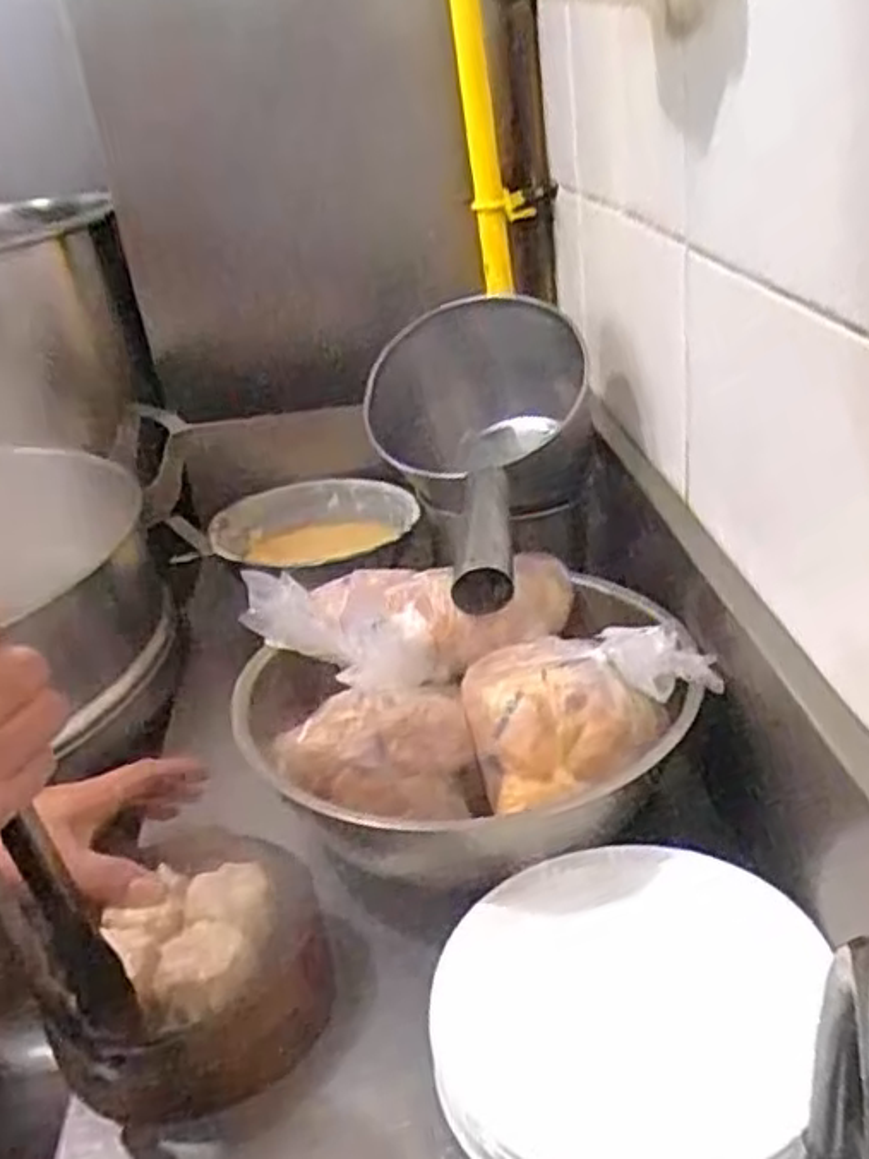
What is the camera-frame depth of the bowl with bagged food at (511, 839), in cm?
62.5
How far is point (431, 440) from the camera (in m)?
0.714
